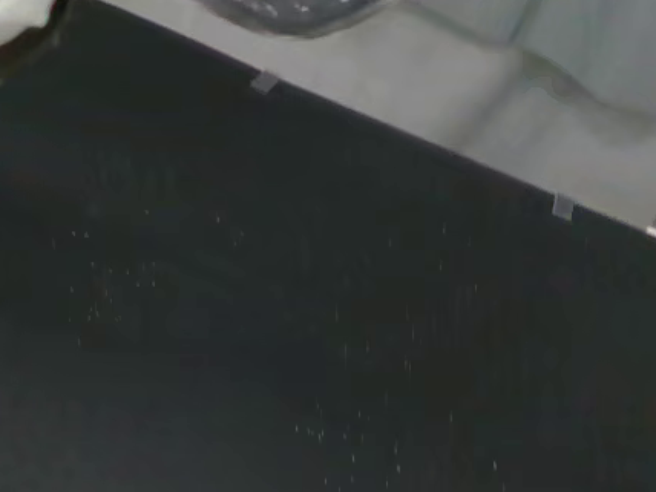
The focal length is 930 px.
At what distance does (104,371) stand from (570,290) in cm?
38.0

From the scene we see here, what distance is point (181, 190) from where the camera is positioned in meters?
0.672

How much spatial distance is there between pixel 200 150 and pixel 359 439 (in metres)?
0.296

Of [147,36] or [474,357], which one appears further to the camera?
[147,36]

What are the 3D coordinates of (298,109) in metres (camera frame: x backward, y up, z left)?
(-0.833, 0.121, 0.027)

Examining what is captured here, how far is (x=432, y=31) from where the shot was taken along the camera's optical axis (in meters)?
1.071

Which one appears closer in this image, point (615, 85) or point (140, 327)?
point (140, 327)

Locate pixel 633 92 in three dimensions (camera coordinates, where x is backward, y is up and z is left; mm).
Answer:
(-1025, 162, -323)

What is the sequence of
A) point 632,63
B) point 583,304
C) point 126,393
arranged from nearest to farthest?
point 126,393, point 583,304, point 632,63

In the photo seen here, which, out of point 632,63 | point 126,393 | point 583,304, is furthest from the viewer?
point 632,63

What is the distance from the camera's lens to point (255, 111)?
806 millimetres

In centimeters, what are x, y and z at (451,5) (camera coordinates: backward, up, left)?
(-105.1, 26.5, -13.5)

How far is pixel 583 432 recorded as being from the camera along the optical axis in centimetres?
59.1

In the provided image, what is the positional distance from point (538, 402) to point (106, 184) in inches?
12.82

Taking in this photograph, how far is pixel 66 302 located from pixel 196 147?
0.735 feet

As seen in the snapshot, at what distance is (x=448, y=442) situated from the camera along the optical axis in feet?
1.789

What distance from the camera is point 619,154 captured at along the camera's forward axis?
1.064m

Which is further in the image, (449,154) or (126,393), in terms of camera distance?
(449,154)

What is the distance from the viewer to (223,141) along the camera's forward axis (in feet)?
2.458

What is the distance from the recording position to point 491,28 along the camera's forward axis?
1.047 m

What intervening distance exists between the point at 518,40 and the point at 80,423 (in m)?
0.734

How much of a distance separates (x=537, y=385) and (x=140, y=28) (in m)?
0.493

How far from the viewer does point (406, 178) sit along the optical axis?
791 mm
